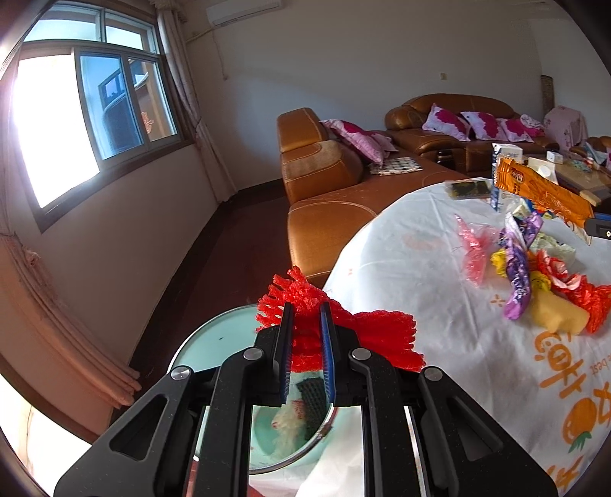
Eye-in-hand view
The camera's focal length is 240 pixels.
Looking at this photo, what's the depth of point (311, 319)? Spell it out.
twelve centimetres

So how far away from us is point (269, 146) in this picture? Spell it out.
two hundred forty-three centimetres

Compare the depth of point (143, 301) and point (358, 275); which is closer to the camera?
point (358, 275)

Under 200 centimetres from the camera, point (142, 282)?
yes

